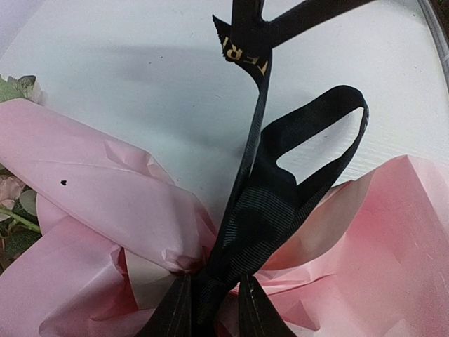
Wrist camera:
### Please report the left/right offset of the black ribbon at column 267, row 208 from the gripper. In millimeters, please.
19 millimeters to the right

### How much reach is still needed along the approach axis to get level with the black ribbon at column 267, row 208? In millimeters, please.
12 millimeters

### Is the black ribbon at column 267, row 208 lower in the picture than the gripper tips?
no

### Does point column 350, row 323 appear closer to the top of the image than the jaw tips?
no

